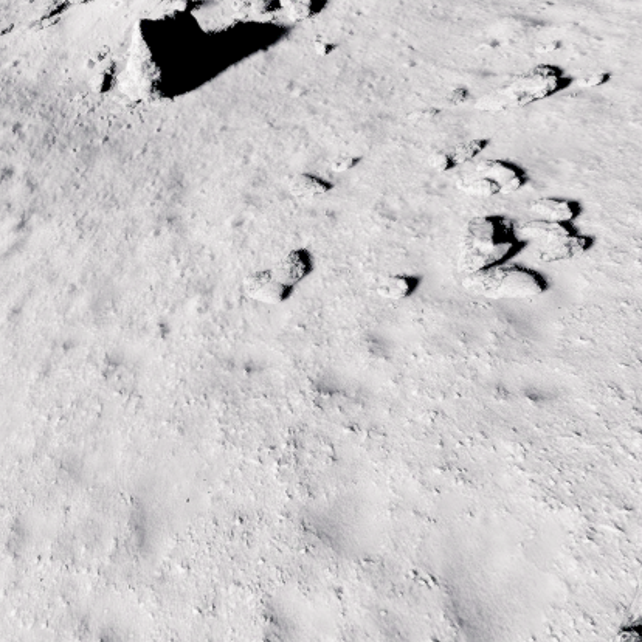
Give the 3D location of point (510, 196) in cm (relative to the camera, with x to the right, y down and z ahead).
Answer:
(349, -227, 950)

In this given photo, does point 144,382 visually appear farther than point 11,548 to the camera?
Yes

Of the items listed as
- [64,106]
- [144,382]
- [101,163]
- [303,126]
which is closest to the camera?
[144,382]

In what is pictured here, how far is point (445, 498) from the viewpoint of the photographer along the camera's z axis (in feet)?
19.1

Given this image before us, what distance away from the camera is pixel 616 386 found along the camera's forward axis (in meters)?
6.30

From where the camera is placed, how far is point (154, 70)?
53.4 feet

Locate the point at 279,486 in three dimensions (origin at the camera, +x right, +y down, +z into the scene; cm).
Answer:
(-55, 221, 647)

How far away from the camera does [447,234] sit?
361 inches

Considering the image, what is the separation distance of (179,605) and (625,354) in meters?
6.40

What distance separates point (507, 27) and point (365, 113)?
5362mm

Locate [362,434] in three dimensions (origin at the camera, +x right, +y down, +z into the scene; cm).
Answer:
(55, 157, 673)

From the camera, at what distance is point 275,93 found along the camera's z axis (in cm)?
1580

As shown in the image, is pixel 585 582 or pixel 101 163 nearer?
pixel 585 582

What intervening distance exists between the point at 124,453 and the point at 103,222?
757cm

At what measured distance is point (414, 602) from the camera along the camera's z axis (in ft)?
16.8

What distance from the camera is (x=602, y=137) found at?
10103 millimetres

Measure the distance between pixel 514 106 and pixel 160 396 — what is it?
394 inches

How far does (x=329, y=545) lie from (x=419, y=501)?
119 cm

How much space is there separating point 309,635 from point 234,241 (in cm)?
786

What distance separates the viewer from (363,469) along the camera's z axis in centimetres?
636

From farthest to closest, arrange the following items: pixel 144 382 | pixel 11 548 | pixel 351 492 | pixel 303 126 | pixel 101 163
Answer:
pixel 101 163
pixel 303 126
pixel 144 382
pixel 11 548
pixel 351 492

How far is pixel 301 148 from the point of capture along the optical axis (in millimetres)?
12943
